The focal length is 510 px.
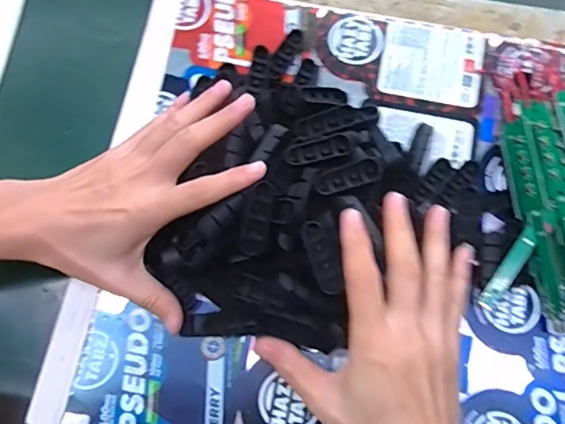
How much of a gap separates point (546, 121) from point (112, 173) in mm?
311

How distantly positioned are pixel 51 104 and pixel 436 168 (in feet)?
1.039

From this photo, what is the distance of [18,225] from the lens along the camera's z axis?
13.12 inches

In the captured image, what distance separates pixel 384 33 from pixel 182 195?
222 mm

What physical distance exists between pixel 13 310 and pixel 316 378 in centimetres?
23.5

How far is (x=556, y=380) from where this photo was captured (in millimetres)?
356

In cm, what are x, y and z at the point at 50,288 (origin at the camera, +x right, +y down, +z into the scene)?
(-17.5, 5.8, 38.6)

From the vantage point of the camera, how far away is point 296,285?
339 mm

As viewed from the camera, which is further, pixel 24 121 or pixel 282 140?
pixel 24 121

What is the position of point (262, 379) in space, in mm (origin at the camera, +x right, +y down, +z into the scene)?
(-14, 118, 360)

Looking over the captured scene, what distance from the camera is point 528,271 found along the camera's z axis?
0.375 m

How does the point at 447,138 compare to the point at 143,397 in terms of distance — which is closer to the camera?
the point at 143,397

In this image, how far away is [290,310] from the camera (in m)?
0.336

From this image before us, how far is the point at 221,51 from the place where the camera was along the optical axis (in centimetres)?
41.9

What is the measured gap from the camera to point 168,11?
42.6cm

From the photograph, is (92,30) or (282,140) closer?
(282,140)

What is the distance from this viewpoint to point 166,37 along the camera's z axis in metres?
0.423

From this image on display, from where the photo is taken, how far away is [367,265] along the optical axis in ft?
1.043

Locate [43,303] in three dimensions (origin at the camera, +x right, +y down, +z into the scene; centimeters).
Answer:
(-18.0, 6.9, 38.4)

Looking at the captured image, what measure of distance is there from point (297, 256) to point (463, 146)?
0.542ft

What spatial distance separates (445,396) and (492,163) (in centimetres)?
18.7
